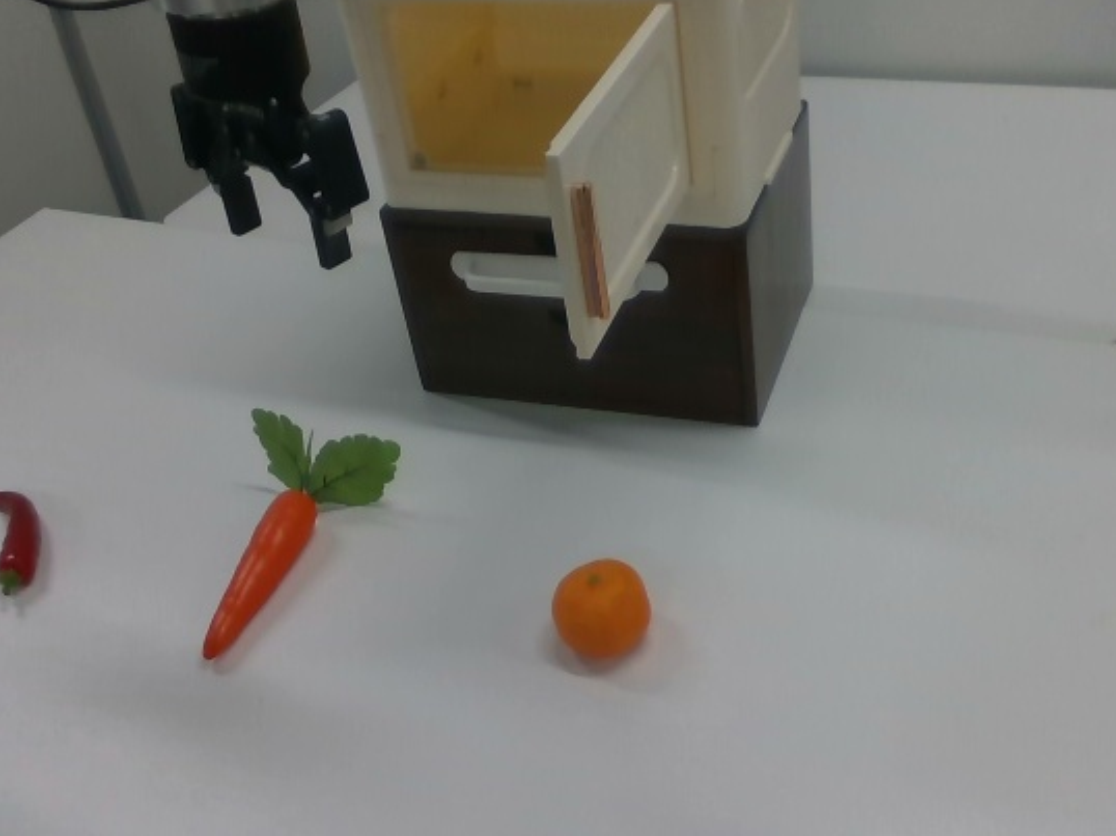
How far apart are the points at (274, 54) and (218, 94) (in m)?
0.040
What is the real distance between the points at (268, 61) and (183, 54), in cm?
5.1
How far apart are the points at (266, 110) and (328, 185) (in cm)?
6.0
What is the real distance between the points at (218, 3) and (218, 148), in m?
0.121
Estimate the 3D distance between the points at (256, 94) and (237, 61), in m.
0.022
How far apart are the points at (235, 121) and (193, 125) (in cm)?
5.1
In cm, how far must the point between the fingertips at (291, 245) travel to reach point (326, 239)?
5.4
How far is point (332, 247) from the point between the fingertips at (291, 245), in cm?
5.6
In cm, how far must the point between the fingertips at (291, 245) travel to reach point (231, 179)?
6.0
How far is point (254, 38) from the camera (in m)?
0.726
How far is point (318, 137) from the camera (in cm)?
74.0
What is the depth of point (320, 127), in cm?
74.1
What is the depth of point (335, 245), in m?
0.790
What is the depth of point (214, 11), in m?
0.708
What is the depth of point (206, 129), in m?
0.829
